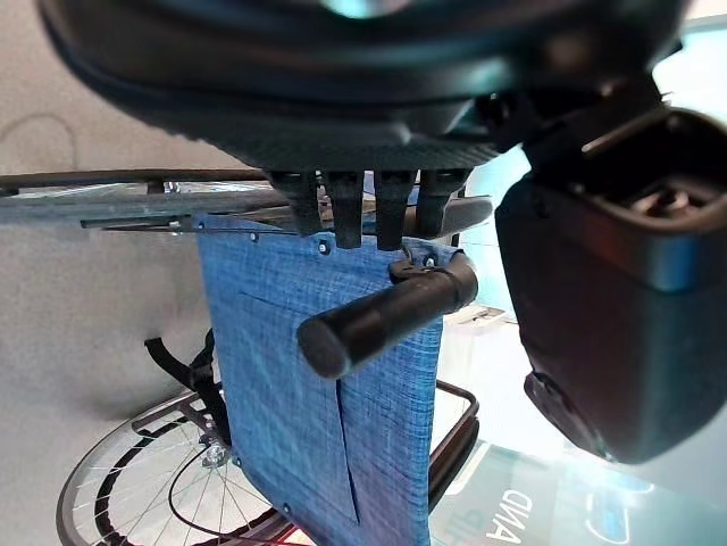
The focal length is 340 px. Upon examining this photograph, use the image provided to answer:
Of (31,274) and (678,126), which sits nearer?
(678,126)

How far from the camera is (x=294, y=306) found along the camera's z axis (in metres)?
0.388

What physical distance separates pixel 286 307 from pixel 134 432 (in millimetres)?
668

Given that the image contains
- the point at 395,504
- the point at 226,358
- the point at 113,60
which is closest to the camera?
the point at 113,60

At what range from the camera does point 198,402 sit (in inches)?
34.36

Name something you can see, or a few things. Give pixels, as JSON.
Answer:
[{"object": "handle", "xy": [382, 312]}]

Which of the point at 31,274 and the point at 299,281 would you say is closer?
the point at 299,281

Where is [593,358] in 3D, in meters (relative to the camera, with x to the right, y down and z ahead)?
(0.042, 0.015, 0.068)

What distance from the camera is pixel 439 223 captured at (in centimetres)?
16.1

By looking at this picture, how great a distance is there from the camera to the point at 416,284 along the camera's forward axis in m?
0.166

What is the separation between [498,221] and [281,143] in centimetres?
4.9

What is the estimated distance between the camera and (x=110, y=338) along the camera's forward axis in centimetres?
72.2

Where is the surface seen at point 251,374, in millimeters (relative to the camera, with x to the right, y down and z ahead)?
(-181, 127, 487)

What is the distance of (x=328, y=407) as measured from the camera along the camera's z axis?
1.257ft

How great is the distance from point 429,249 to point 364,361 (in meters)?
0.159

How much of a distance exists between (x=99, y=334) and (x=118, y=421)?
0.677 ft

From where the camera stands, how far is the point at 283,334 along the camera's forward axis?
40.7cm

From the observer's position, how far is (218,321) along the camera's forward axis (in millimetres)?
508
